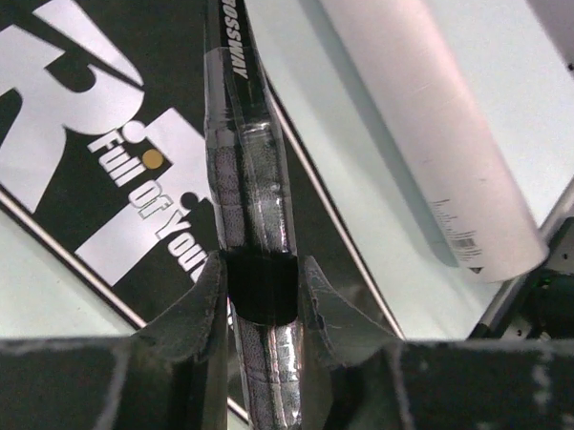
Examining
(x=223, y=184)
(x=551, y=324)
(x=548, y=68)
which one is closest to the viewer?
(x=223, y=184)

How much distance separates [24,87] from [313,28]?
0.685ft

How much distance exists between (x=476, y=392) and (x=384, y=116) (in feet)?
1.009

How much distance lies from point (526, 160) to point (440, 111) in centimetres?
18.4

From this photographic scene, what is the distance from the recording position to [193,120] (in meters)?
0.260

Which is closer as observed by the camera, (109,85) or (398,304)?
(109,85)

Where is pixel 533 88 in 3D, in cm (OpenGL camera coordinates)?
(25.8, 13.3, -43.4)

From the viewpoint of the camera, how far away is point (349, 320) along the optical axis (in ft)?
0.289

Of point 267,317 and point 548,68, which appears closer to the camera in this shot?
point 267,317

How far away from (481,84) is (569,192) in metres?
0.156

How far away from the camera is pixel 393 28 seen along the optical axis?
0.285 meters

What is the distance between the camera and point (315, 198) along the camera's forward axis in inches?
11.10

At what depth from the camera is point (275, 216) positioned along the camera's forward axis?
0.121 metres

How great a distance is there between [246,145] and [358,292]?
0.647 feet

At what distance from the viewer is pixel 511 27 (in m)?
0.430

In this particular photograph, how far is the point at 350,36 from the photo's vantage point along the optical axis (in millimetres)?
302

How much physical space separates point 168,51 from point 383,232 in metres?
0.206

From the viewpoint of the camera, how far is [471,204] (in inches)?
11.89

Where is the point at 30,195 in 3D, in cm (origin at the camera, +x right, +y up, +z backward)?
(-14.0, 1.0, -21.8)

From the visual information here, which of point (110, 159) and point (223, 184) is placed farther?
point (110, 159)

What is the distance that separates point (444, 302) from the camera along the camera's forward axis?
0.350m

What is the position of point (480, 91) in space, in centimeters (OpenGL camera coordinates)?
(18.6, 11.9, -39.8)

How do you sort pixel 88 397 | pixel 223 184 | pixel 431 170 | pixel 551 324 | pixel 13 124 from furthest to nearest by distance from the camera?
pixel 551 324
pixel 431 170
pixel 13 124
pixel 223 184
pixel 88 397
